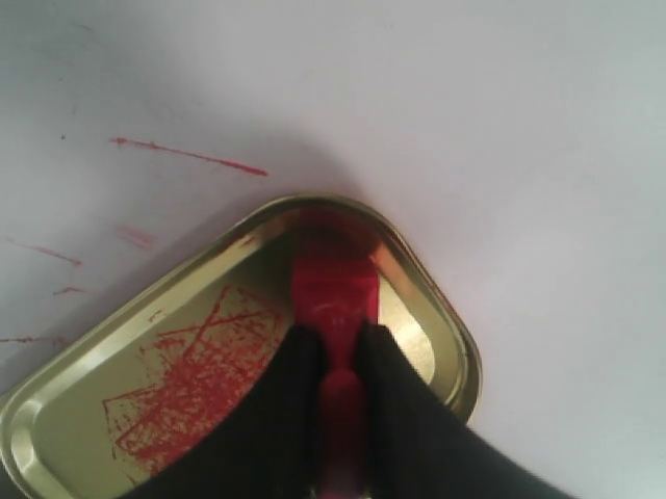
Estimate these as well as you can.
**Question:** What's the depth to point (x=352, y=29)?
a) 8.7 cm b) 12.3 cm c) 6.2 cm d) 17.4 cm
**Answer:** b

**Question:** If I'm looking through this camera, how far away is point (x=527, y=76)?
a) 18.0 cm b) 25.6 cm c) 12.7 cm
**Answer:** c

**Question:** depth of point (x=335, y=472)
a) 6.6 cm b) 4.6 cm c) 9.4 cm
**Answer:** c

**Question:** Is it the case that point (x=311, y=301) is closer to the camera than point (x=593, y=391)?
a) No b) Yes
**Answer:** b

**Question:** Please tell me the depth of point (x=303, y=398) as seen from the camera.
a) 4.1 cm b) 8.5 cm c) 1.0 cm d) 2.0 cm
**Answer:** b

